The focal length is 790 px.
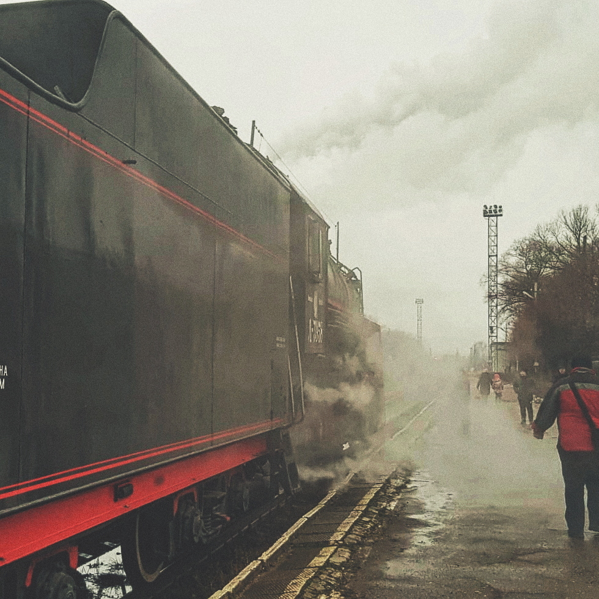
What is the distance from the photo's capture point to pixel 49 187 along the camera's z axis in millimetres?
3383

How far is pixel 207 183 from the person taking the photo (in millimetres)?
5375

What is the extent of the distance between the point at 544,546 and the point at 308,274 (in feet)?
12.2

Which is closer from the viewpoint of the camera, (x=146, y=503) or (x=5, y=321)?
(x=5, y=321)

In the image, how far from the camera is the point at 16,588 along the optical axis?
3.54 m

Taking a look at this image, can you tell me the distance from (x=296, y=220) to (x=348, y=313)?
12.9ft

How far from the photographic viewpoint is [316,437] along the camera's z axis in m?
9.39

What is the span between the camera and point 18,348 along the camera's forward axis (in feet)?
10.2

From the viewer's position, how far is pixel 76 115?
11.9 feet

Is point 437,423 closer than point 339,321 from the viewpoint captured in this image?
No

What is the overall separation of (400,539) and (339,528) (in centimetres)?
56

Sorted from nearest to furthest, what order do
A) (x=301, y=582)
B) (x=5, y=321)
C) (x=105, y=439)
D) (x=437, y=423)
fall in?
(x=5, y=321), (x=105, y=439), (x=301, y=582), (x=437, y=423)

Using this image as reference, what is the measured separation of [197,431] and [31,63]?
7.84ft

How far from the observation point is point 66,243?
3.49 metres

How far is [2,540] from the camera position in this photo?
3.15 meters

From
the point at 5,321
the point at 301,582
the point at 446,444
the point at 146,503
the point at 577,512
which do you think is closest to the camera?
the point at 5,321

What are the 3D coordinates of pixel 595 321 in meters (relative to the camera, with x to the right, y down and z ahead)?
(14.61, 1.07, 38.81)

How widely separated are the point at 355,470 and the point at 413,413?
17173 millimetres

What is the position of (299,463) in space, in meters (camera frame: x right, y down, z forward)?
(0.00, 1.89, 9.08)

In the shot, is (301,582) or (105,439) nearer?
(105,439)

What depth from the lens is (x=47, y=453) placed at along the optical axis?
3305mm

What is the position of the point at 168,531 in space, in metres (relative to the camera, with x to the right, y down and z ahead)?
(-0.89, 1.58, 5.34)

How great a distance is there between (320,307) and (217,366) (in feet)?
13.5
